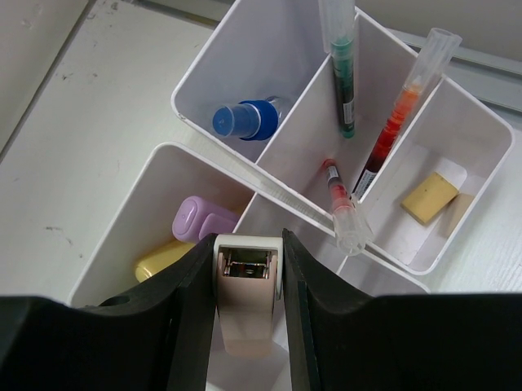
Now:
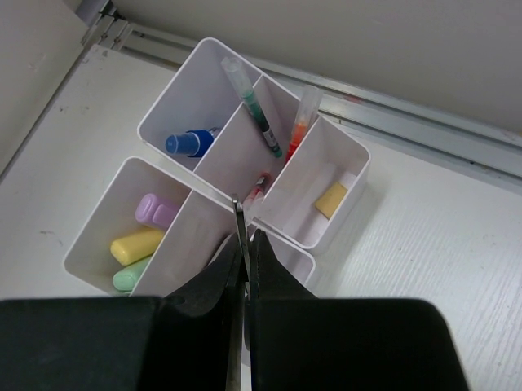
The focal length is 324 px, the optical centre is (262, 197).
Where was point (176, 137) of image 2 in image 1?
[231, 110]
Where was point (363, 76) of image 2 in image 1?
[457, 28]
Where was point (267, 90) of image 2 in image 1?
[359, 37]
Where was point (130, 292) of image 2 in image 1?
hidden
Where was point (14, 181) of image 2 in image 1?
[13, 165]
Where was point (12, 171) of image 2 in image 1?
[10, 153]
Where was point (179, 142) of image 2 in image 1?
[235, 118]
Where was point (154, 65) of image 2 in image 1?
[177, 19]
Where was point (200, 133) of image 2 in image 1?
[259, 105]
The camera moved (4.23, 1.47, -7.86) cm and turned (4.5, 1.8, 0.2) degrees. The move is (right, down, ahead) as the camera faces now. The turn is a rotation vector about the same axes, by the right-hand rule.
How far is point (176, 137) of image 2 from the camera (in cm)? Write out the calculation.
Match in image 1: (231, 110)
Lens distortion: small
Without the rotation = (231, 110) rotated by (-4.5, -1.8, -0.2) degrees = (221, 137)
Shift in x = 221 - 176 = 45 px
Pixels from centre = 221 - 262 = -41 px
Depth = (focal length * move right - pixels from centre * move ahead) / shift = (324 * 4.23 - (-41) * (-7.86)) / 45 = (1370.52 - 322.26) / 45 = 1048.26 / 45 = 23.3 cm
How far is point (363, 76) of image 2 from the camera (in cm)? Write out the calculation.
Match in image 1: (457, 28)
Lens distortion: small
Without the rotation = (457, 28) rotated by (-4.5, -1.8, -0.2) degrees = (436, 61)
Shift in x = 436 - 363 = 73 px
Pixels from centre = 436 - 262 = 174 px
Depth = (focal length * move right - pixels from centre * move ahead) / shift = (324 * 4.23 - 174 * (-7.86)) / 73 = (1370.52 - (-1367.64)) / 73 = 2738.16 / 73 = 37.5 cm
